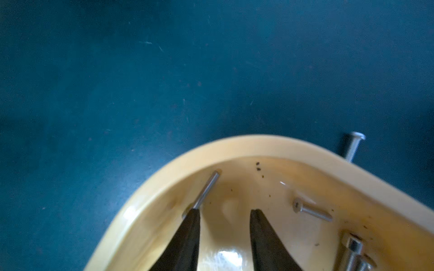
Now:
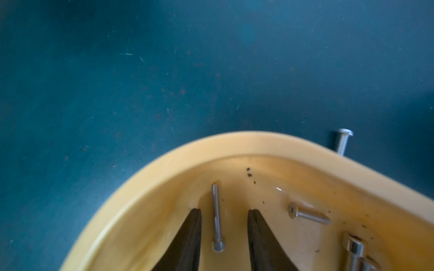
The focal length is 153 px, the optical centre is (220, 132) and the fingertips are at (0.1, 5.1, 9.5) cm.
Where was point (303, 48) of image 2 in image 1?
[323, 45]
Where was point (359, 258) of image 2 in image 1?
[357, 255]
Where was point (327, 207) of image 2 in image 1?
[331, 206]
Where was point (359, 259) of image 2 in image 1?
[356, 256]
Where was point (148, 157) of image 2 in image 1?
[163, 144]
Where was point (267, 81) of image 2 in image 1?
[284, 78]
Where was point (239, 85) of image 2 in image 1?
[254, 80]
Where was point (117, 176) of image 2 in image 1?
[135, 160]
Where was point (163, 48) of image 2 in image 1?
[182, 39]
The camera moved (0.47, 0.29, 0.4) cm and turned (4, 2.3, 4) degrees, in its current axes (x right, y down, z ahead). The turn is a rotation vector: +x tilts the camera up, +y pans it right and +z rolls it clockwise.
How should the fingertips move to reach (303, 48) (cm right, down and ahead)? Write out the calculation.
Same point in image 1: (323, 45)
Lens distortion: small
Corrected for the turn = (323, 45) rotated by (-4, -2.3, -4) degrees = (305, 54)
Disparity in y = 54 - 48 = 6 px, too small to triangulate
Estimated depth ≈ 11.8 cm
Right of the camera ≈ 6.4 cm
Down from the camera ≈ -6.1 cm
Offset = (right, down, depth) - fingertips = (6.4, -6.1, 11.8) - (0.1, 5.1, 9.5) = (6.3, -11.2, 2.3) cm
Would the fingertips close on that exact spot? no
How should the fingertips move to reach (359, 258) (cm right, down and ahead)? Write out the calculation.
Same point in image 1: (357, 255)
Lens distortion: small
Corrected for the turn = (357, 255) rotated by (-4, -2.3, -4) degrees = (362, 258)
Disparity in x = 362 - 359 = 3 px, too small to triangulate
Estimated depth ≈ 9.6 cm
Right of the camera ≈ 8.8 cm
Down from the camera ≈ 7.5 cm
Offset = (right, down, depth) - fingertips = (8.8, 7.5, 9.6) - (0.1, 5.1, 9.5) = (8.7, 2.4, 0.1) cm
Would the fingertips close on that exact spot? no
